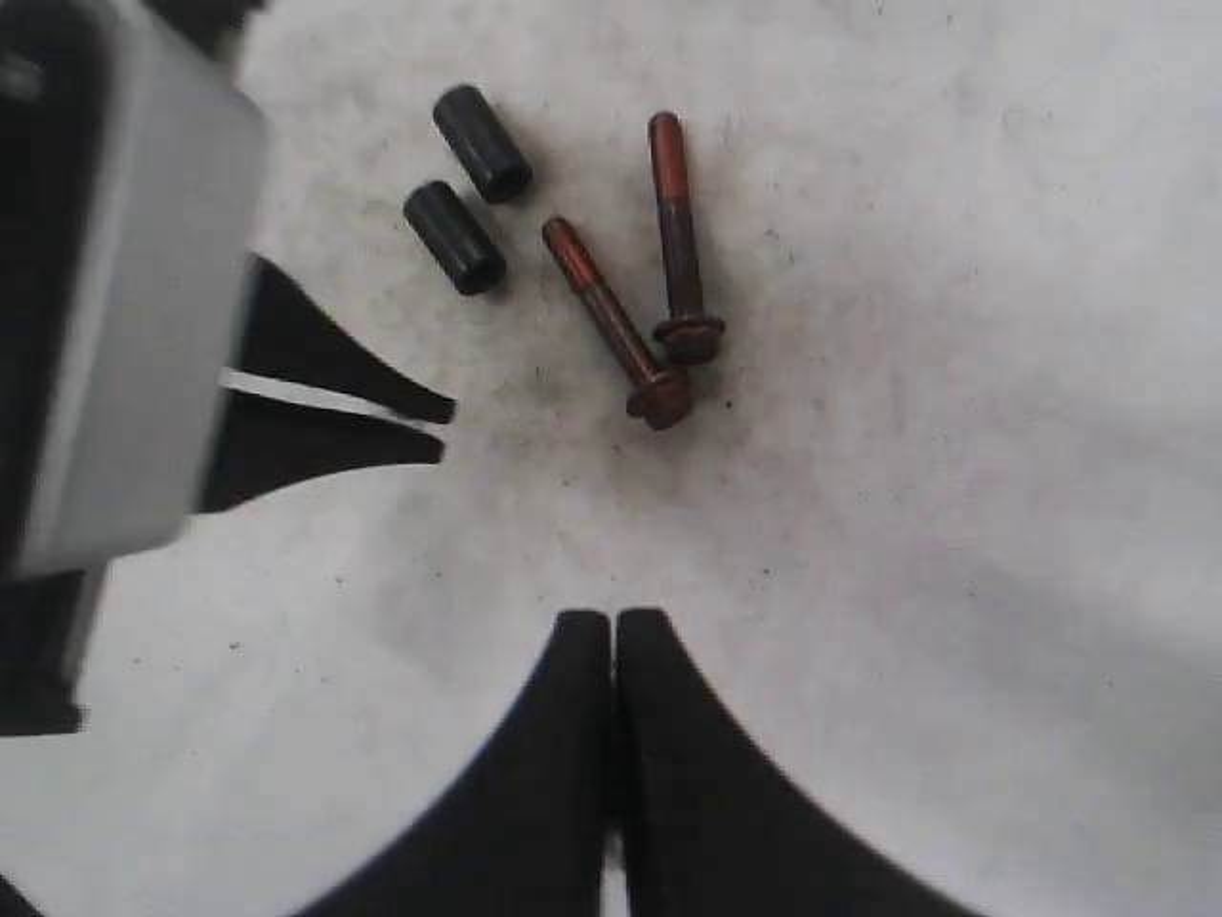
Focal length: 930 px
what is distance of the bolts to the camera
[cm] A rough figure will do. Return JSON. -> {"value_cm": 27}
what is distance of the sleeves to the camera
[cm] A rough figure will do. Return JSON. -> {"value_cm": 29}
How long is the sleeves, in cm? A rough figure will do. Return JSON. -> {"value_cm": 4}
Does the sleeves measure less than 3 cm from side to side? Return JSON. -> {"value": true}
